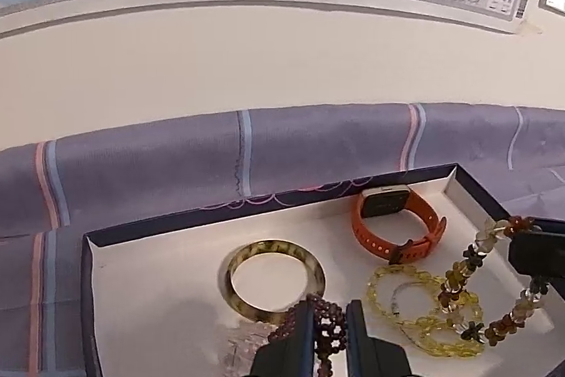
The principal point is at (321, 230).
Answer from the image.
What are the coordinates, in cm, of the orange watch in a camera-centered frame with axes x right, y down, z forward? (3.6, -1.0, 29.0)
